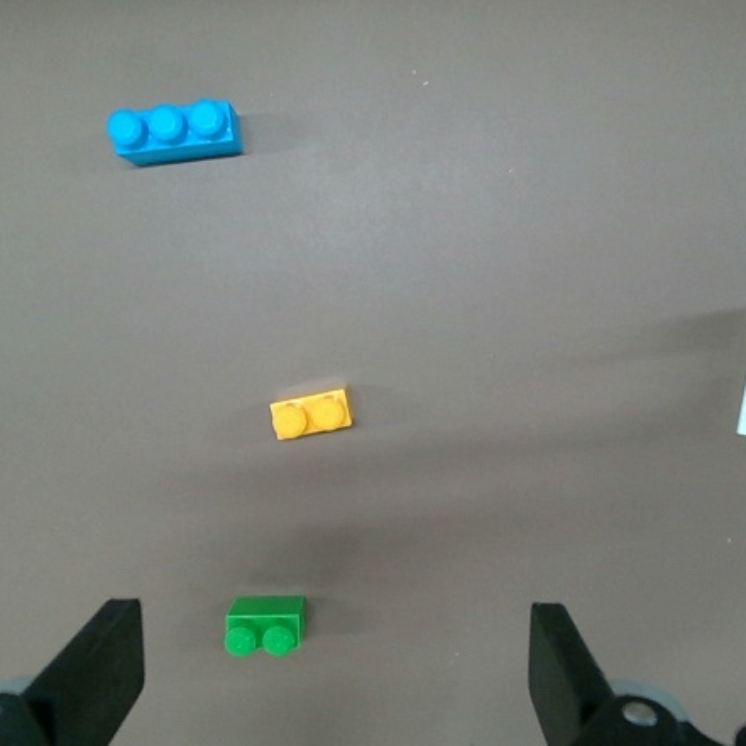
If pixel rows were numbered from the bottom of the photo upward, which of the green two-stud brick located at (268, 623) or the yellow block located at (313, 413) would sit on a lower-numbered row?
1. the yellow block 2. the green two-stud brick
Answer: 2
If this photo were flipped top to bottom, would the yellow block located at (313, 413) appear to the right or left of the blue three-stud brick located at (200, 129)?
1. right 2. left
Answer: 1
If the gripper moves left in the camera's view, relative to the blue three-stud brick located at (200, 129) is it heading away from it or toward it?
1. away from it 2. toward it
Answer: 2
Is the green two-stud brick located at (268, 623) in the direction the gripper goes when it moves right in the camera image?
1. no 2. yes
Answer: 1
